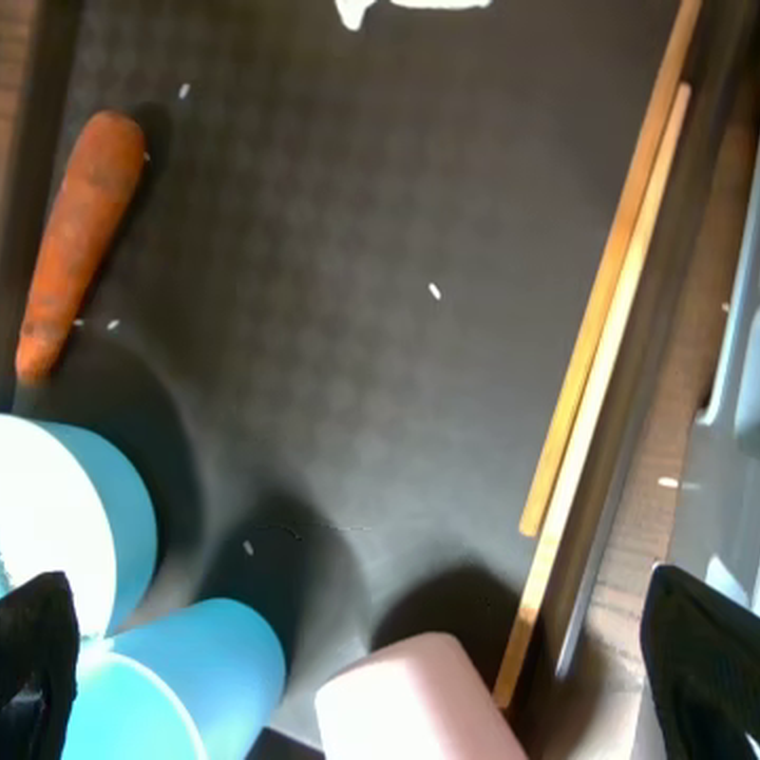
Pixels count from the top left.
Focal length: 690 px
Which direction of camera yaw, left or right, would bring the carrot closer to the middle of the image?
Left.
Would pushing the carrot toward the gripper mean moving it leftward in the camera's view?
No.
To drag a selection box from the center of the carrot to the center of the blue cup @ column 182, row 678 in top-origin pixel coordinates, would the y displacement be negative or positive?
Positive.
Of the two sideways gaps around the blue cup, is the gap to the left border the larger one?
No.
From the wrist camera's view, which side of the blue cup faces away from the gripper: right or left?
Left.
